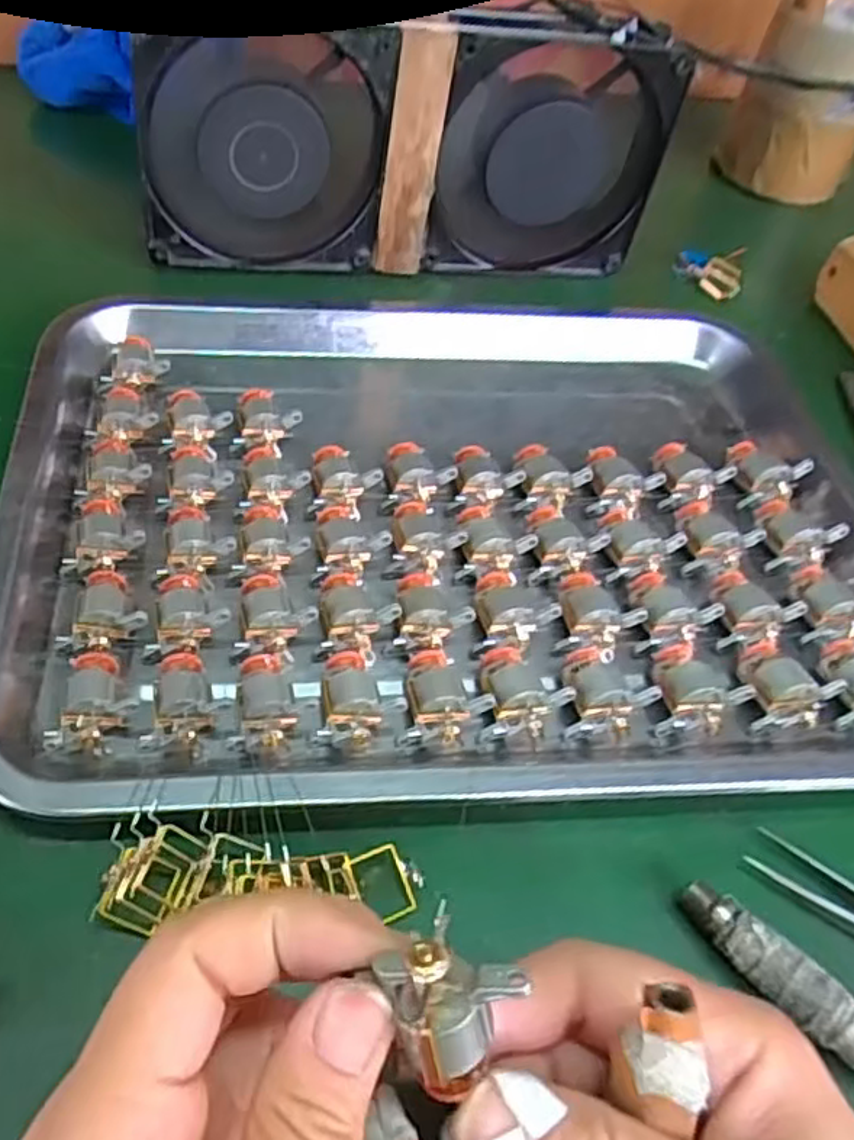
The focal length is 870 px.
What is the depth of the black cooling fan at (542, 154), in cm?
45.6
